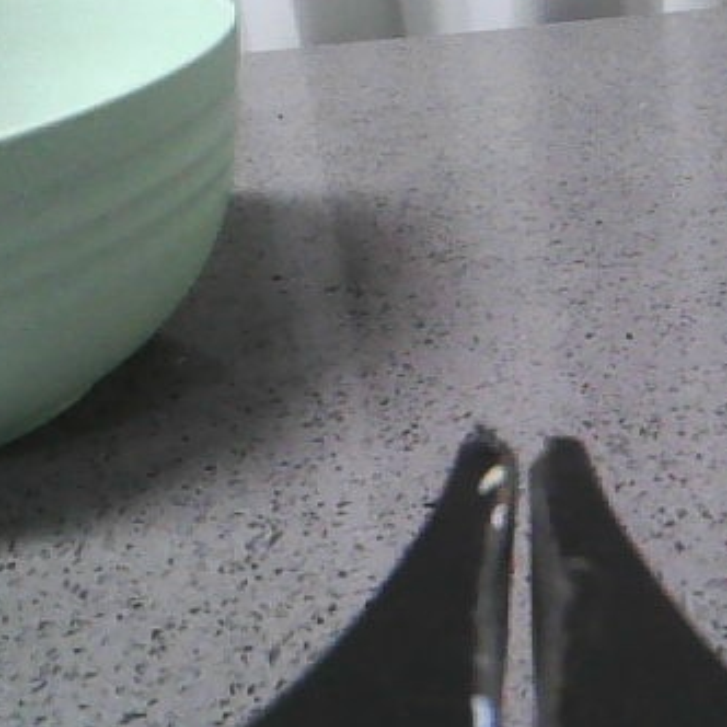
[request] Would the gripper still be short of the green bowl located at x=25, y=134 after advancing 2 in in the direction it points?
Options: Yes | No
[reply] Yes
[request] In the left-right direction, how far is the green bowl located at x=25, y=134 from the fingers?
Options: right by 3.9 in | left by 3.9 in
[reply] left by 3.9 in
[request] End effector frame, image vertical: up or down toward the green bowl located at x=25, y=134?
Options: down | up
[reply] up
